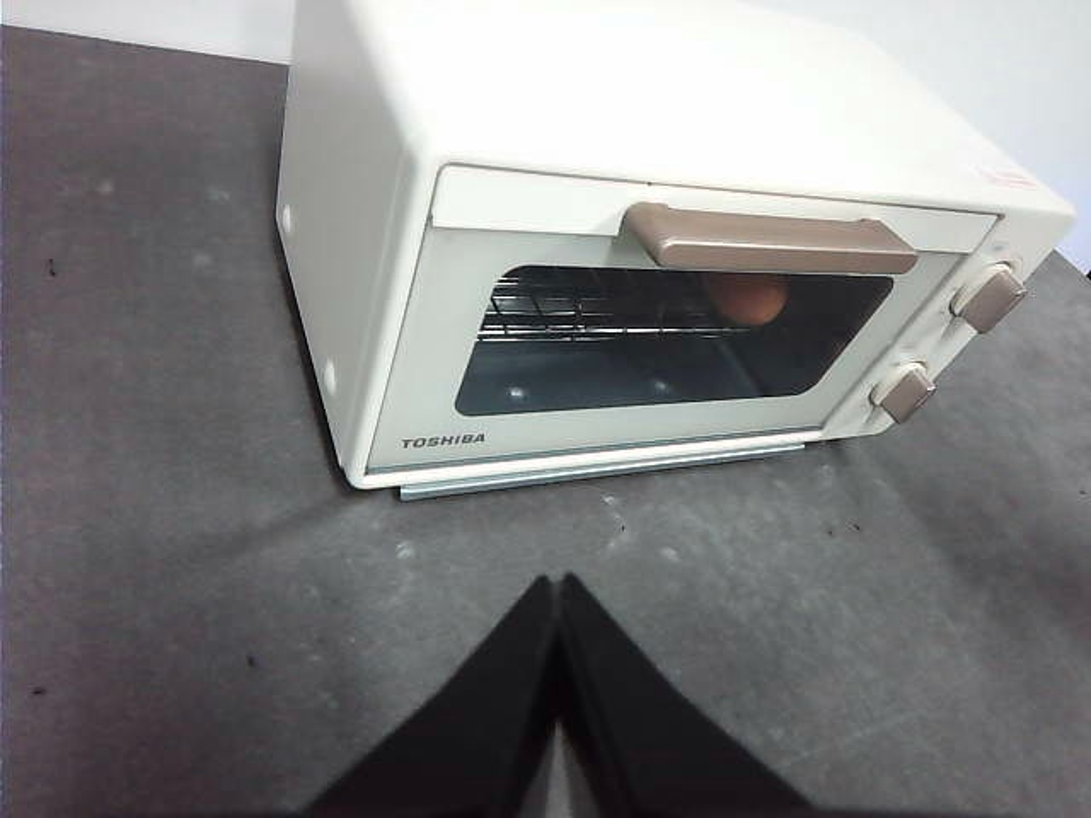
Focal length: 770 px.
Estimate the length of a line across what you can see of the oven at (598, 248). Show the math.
Actual size ≈ 41.1 cm
Edge pixels: (285, 248), (1047, 248)
Size in the image = 1047 - 285 = 762 px
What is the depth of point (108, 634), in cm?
30.5
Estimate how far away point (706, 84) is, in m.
0.356
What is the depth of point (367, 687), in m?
0.325
